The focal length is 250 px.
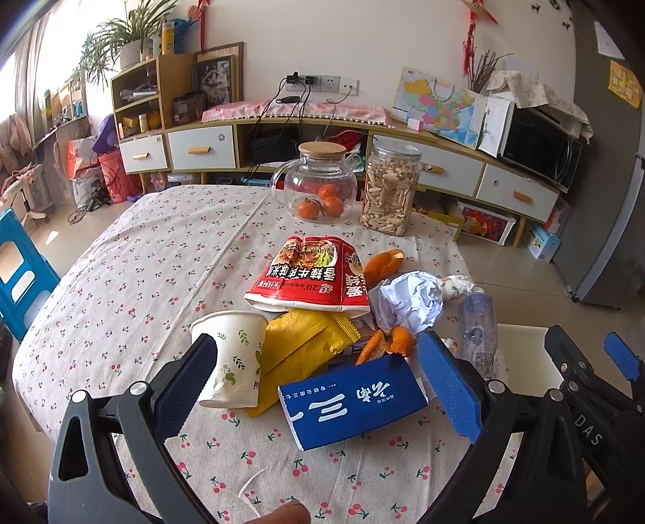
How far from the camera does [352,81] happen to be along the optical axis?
89.9cm

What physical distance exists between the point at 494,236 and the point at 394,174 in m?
0.978

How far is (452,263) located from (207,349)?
15.92 inches

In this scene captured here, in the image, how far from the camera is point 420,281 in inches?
9.19

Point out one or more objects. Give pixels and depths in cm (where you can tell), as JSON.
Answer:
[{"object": "red snack bag", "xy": [311, 276], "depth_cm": 24.4}, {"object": "yellow wrapper", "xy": [300, 343], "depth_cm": 21.9}, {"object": "cherry-print tablecloth", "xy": [133, 282], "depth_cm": 30.6}, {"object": "blue stool", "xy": [20, 274]}, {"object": "tipped paper cup", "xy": [232, 357], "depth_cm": 18.4}, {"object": "blue carton", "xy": [353, 403], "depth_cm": 16.2}]

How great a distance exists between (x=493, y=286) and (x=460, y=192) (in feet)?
1.332

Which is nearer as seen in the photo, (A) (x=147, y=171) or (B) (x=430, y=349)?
(B) (x=430, y=349)

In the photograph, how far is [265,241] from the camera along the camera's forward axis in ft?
1.295

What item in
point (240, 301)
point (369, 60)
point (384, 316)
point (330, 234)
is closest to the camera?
point (384, 316)

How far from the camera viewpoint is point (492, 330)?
0.714 feet

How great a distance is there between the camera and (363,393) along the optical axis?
0.550 ft

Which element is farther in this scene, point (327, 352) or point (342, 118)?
point (342, 118)

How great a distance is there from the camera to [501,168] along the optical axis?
2.476 feet

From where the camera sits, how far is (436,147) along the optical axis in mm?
790

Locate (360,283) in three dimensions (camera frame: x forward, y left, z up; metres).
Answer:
(0.250, -0.043, -0.017)

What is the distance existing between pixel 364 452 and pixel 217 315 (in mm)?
181

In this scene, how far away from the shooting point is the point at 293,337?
0.225 meters

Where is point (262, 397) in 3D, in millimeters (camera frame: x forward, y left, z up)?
(200, 50, -119)
